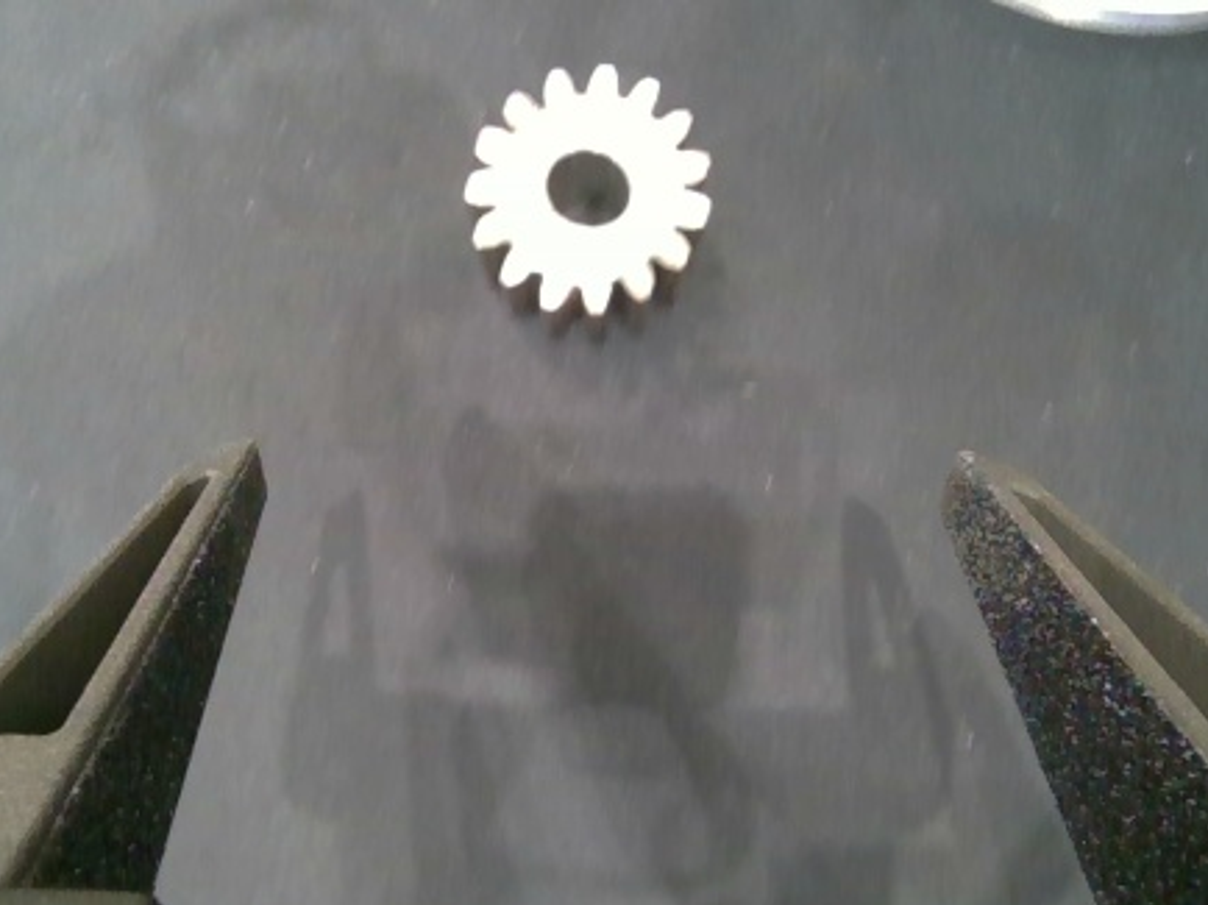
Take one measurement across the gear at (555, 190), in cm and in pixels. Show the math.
Actual span: about 3.9 cm
Opposite edges: (466, 190), (694, 190)
Span in pixels = 694 - 466 = 228 px
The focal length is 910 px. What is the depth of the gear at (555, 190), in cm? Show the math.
Distance from the camera = focal length * actual span / span in pixels = 910 * 3.9 / 228 = 15.6 cm
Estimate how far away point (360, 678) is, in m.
0.178
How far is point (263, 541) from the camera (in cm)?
17.9
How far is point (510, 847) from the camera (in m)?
0.177
